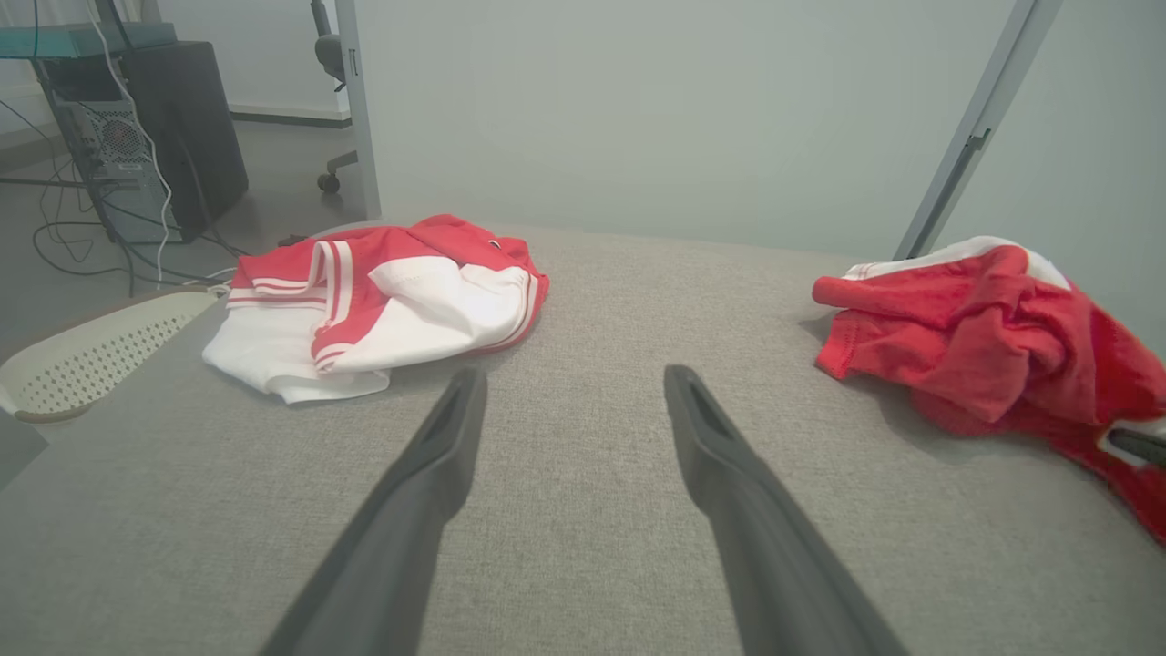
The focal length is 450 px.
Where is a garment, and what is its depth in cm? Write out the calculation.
Pixel: (983, 336)
Opposite edges: (979, 435), (1062, 274)
Apparent size = sqrt((1062 - 979)**2 + (435 - 274)**2) = 181 px
Actual size ~ 10.2 cm
Distance = focal length * actual size / apparent size = 450 * 10.2 / 181 = 25.4 cm
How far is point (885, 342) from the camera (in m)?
0.280
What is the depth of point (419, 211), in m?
0.782
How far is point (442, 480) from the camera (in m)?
0.076
